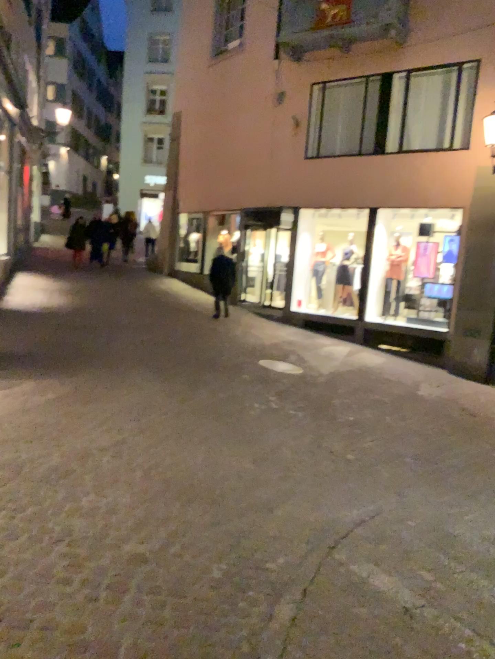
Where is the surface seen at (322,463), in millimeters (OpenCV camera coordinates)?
(644, 1202, 4723)

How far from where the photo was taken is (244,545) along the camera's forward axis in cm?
297

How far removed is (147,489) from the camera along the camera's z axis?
11.3 ft

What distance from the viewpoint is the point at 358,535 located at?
3420 millimetres

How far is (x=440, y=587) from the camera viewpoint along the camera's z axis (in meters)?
2.89

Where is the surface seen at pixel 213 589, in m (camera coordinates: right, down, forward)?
(-0.15, 1.20, 2.49)

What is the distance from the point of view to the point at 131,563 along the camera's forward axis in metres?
2.57

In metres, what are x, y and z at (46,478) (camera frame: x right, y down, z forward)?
(-1.21, 0.95, 3.35)

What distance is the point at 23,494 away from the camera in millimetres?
3102

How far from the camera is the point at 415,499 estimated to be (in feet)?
14.4

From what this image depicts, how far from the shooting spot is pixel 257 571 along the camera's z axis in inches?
107

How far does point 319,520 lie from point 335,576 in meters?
0.75

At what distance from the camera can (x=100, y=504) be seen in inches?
123

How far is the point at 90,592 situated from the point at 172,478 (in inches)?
55.5
